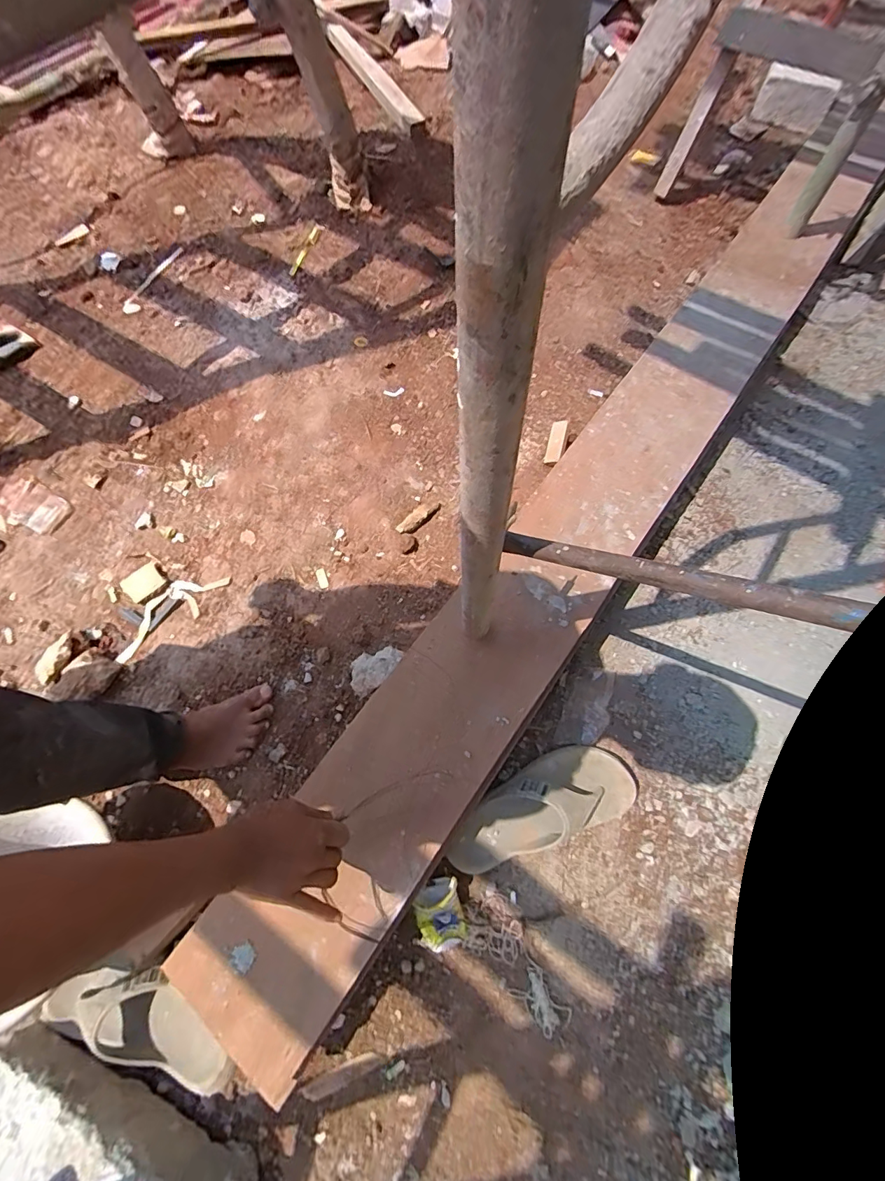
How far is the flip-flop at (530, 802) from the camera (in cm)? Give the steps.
Edge pixels: (446, 856), (630, 769)
Real span ≈ 31.0 cm
Span in pixels = √((630 - 446)² + (856 - 769)²) = 204 px
Focal length ≈ 460 px
Depth = focal length × real span / span in pixels = 460 × 31.0 / 204 = 69.9 cm
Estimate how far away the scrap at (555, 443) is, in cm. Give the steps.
Edge pixels: (562, 420), (551, 466)
Real span ≈ 9.8 cm
Span in pixels = √((562 - 551)² + (466 - 420)²) = 47 px
Depth = focal length × real span / span in pixels = 460 × 9.8 / 47 = 95.9 cm
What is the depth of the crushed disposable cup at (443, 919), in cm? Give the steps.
Edge pixels: (431, 880), (447, 950)
Real span ≈ 10.3 cm
Span in pixels = √((447 - 431)² + (950 - 880)²) = 72 px
Depth = focal length × real span / span in pixels = 460 × 10.3 / 72 = 65.8 cm
